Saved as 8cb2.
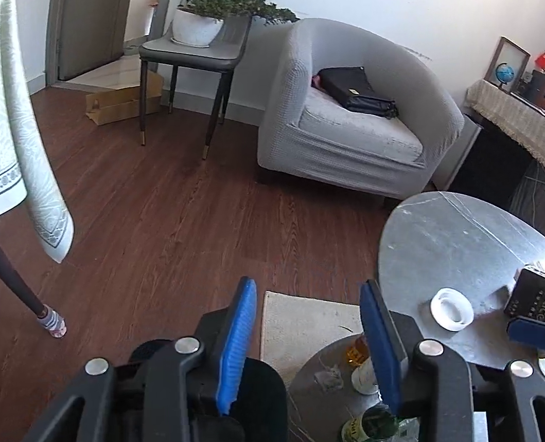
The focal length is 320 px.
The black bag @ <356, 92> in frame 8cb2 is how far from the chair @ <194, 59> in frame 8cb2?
2.2 feet
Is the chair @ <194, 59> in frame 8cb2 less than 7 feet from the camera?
yep
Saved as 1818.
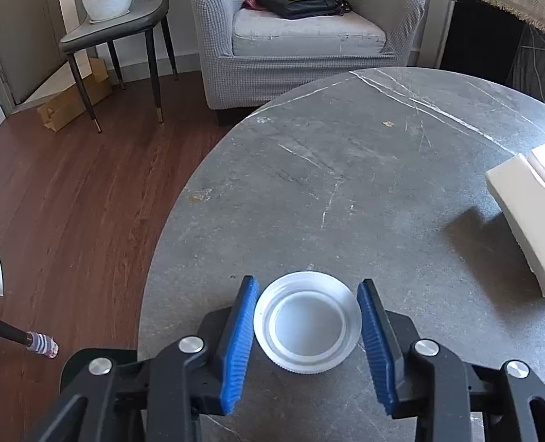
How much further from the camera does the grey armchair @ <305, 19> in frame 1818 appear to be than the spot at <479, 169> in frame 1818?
2.3 feet
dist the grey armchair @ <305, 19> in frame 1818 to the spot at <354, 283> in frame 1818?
3.3 feet
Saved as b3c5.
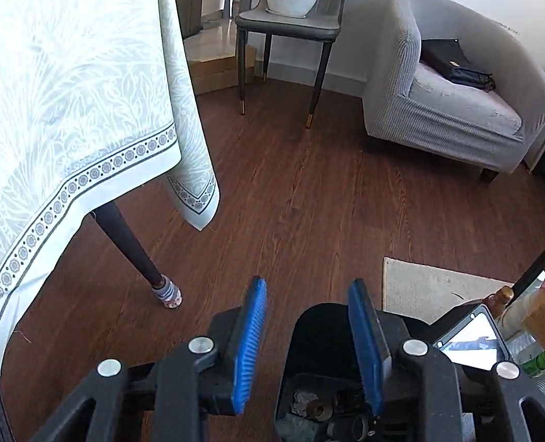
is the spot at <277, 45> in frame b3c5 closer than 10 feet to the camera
yep
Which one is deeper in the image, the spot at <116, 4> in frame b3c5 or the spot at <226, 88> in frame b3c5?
the spot at <226, 88> in frame b3c5
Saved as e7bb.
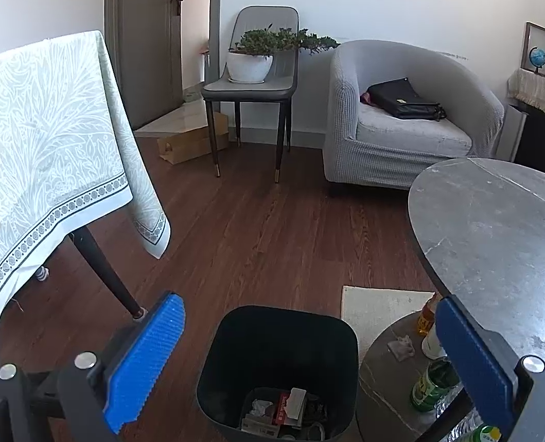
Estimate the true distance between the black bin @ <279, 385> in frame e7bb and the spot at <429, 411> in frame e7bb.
1.1 feet
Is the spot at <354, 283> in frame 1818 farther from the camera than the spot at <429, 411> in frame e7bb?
nope
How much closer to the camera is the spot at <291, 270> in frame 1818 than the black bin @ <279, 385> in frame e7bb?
1.7 feet
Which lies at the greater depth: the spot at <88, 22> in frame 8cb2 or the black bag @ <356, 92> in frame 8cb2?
the spot at <88, 22> in frame 8cb2
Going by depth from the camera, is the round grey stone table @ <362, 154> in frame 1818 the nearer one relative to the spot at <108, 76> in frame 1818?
yep
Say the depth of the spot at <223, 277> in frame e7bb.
3.2 feet
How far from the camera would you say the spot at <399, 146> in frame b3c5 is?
4.2 feet
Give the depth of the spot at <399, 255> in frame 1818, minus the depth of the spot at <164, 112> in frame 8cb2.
-4.7 feet
